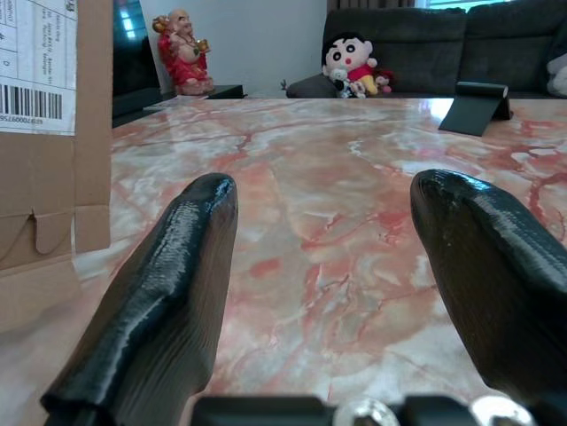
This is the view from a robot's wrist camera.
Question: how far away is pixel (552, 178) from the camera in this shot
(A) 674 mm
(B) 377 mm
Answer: (B)

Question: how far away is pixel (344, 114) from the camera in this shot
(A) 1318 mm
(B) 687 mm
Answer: (B)

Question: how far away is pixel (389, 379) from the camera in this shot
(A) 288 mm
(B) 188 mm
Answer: (B)

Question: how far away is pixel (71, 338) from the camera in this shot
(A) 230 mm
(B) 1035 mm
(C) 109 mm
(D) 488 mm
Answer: (A)

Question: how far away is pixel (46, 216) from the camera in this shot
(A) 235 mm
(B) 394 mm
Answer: (A)

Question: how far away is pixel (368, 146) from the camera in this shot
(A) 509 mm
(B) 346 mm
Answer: (A)

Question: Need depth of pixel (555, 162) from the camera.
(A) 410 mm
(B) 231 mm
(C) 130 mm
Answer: (A)

